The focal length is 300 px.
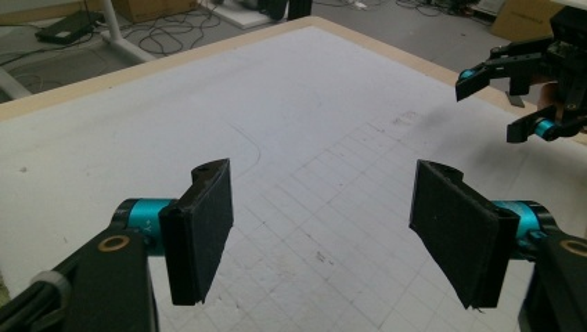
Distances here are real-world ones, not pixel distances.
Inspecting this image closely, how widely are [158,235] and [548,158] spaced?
457mm

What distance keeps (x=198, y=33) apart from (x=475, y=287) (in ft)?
7.479

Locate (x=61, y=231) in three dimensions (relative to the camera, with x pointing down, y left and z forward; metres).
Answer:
(0.052, 0.183, 0.235)

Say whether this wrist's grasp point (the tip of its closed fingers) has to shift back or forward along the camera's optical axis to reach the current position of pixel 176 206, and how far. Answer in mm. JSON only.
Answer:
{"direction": "back", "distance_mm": 42}

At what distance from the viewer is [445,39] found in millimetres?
2346

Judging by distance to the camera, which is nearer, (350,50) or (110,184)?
(110,184)

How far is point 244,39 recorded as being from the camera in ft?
1.818

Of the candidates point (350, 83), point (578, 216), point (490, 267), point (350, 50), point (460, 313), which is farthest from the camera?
point (350, 50)

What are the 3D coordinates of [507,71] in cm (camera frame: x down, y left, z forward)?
(-10.4, -23.5, 32.8)

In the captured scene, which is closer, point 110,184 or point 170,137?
point 110,184

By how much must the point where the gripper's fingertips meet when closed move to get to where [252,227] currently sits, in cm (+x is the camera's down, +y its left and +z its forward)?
(4.5, 4.4, 14.3)

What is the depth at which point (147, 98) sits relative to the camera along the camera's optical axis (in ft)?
1.217

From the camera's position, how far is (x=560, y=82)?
30.2 centimetres

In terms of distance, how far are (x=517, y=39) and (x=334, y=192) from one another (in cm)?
297.4

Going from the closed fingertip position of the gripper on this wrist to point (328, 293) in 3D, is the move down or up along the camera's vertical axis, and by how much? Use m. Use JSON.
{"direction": "down", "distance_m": 0.088}

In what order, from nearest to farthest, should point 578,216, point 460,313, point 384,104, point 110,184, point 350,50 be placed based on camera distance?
point 460,313 < point 110,184 < point 578,216 < point 384,104 < point 350,50

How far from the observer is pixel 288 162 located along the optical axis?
317mm

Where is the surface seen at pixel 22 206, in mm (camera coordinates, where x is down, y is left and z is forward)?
(34, 225, 248)

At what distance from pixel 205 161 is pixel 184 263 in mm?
245

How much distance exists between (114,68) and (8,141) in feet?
5.156

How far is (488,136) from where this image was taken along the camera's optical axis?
0.389 m

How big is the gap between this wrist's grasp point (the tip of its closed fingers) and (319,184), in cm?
18.7

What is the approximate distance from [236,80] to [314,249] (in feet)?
0.902

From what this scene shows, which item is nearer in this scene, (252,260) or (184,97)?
(252,260)

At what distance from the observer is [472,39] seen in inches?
94.76

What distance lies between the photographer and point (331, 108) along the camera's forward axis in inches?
15.64

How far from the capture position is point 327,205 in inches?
11.08
